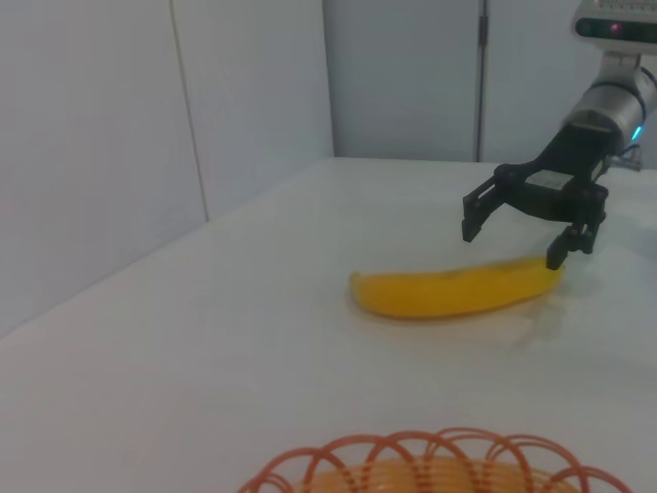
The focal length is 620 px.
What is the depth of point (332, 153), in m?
1.081
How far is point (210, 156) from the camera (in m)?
0.780
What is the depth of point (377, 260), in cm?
63.8
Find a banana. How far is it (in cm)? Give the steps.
Location: (452, 291)
Opposite edges: (354, 299), (558, 281)
Span in the image = √((558 - 354)² + (299 - 281)²) = 205 px
Real span ≈ 17.4 cm
Depth = focal length × real span / span in the image = 620 × 17.4 / 205 = 52.6 cm
